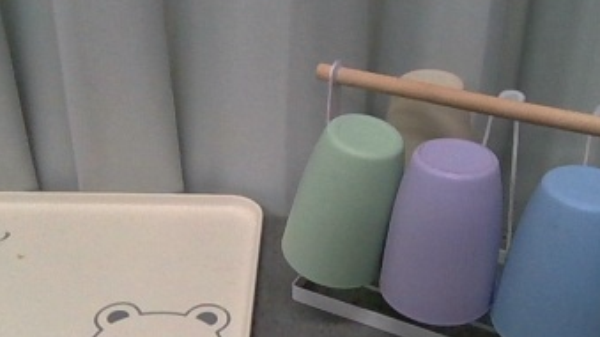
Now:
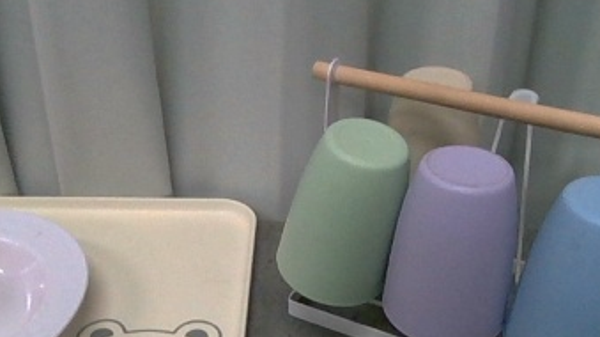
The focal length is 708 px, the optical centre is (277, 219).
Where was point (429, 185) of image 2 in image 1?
[420, 172]
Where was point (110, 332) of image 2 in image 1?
[126, 314]
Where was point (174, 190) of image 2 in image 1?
[186, 186]
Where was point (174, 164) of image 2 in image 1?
[186, 160]
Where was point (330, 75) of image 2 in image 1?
[332, 76]
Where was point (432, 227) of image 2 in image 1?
[424, 212]
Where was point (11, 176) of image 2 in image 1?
[33, 172]
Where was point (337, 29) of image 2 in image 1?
[339, 34]
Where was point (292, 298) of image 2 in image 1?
[297, 284]
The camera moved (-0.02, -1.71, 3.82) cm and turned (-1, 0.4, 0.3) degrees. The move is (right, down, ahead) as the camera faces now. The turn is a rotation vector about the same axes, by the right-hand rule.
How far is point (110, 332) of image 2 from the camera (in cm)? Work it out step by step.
Same point in image 1: (126, 314)
Lens distortion: small
With the camera's turn undone = (126, 314) rotated by (1, -0.4, -0.3) degrees = (122, 302)
Shift in y = 302 − 332 = -30 px
Pixels from centre = 302 − 219 = 83 px
Depth = (focal length × move down − pixels from centre × move ahead) ÷ shift = (708 × (-1.71) − 83 × 3.82) ÷ (-30) = (-1210.68 − 317.06) ÷ (-30) = -1527.74 ÷ (-30) = 50.9 cm
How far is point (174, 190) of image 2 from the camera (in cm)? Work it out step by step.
Same point in image 1: (186, 186)
Lens distortion: small
With the camera's turn undone = (186, 186) rotated by (1, -0.4, -0.3) degrees = (181, 174)
Shift in y = 174 − 190 = -16 px
Pixels from centre = 174 − 219 = -45 px
Depth = (focal length × move down − pixels from centre × move ahead) ÷ shift = (708 × (-1.71) − (-45) × 3.82) ÷ (-16) = (-1210.68 − (-171.9)) ÷ (-16) = -1038.78 ÷ (-16) = 64.9 cm
